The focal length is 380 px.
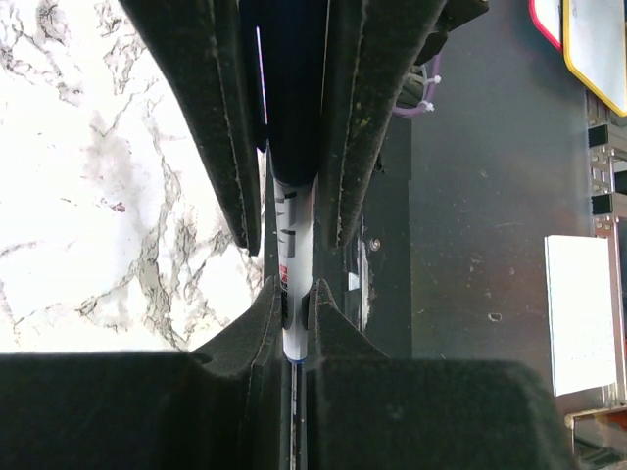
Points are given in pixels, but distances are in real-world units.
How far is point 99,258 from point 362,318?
0.729ft

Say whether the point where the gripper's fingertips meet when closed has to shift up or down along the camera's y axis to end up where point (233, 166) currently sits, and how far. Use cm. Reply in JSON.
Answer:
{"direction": "up", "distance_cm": 3.1}

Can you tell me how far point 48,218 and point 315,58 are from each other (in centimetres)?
24.4

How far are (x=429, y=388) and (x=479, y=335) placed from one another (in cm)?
45.1

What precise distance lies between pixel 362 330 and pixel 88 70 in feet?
0.978

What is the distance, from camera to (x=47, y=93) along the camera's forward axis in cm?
24.7

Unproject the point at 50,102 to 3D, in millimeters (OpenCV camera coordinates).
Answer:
(-173, -90, 247)

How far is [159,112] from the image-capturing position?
281 millimetres

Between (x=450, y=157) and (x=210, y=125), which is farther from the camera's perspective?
(x=450, y=157)

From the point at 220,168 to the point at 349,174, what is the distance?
0.083 feet

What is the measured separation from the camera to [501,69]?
1.634ft

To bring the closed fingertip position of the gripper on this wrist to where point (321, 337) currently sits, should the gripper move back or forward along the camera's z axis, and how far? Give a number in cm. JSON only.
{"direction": "back", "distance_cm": 6.0}

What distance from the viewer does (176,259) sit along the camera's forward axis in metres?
0.279

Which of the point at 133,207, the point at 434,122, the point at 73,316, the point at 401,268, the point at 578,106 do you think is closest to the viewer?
the point at 73,316

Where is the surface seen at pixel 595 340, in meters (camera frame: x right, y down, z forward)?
(0.409, 0.147, 0.555)

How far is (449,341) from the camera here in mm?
411

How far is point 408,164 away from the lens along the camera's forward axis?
40.1 centimetres

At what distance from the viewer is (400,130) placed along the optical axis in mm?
399

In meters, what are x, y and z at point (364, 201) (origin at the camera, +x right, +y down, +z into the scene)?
(0.047, -0.037, 0.368)

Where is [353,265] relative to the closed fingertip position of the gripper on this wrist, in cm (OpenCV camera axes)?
(4.1, 0.6, 20.8)

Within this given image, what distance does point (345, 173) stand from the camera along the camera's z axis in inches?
3.03

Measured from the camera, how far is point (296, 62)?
0.068 m

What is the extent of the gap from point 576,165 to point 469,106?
24.8 centimetres

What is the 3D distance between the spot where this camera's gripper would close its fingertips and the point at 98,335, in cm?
17.6

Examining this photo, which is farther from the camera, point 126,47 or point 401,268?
point 401,268

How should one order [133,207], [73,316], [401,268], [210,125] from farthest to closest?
[401,268], [133,207], [73,316], [210,125]

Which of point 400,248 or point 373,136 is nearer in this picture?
point 373,136
